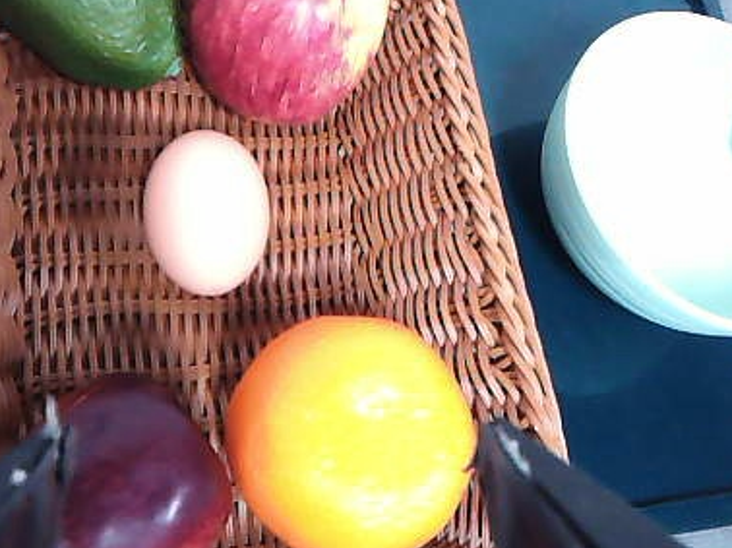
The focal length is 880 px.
Vertical direction in the photo, the basket at pixel [30, 291] to the egg: up.
If the basket at pixel [30, 291] were picked up and set down at the orange at pixel [347, 421], it would have traveled across the image to the right.
direction to move the egg to reach the orange at pixel [347, 421], left or right: right
The orange at pixel [347, 421] is the target; the vertical direction the basket at pixel [30, 291] needs to travel in the image is down.
